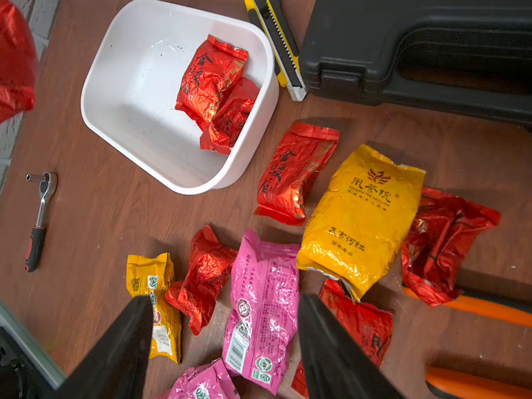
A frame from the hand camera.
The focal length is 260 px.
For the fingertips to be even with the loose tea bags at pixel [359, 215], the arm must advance 0.104 metres.
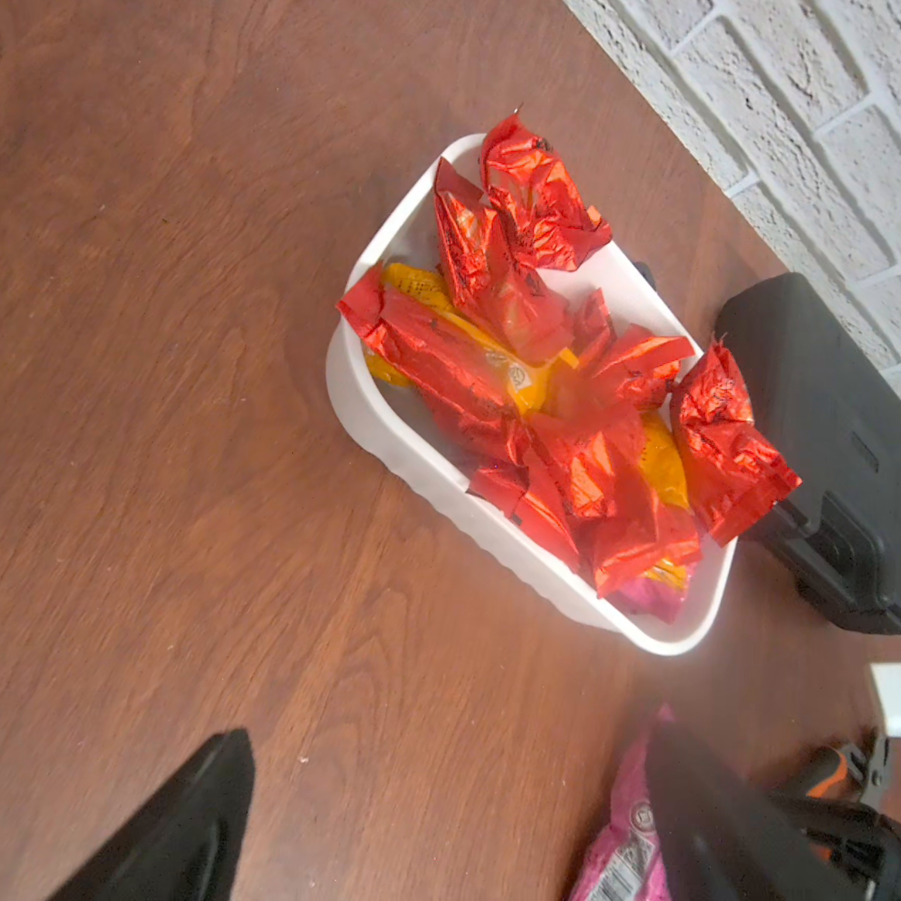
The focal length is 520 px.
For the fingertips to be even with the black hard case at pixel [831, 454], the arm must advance 0.270 metres.
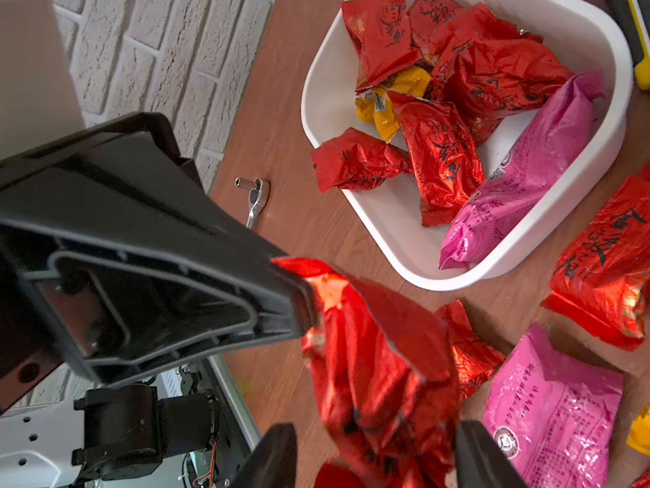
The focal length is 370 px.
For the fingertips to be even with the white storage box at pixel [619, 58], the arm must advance 0.116 metres.
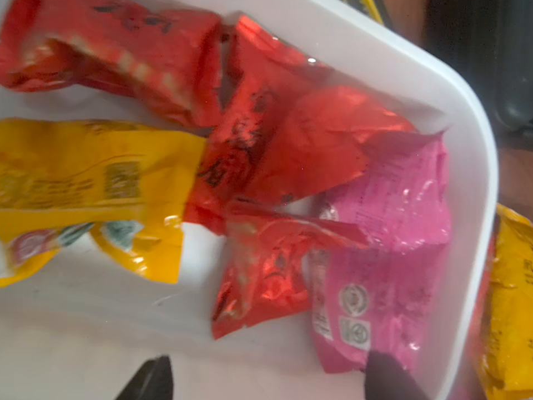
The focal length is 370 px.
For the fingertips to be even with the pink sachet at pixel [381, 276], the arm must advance 0.067 metres.
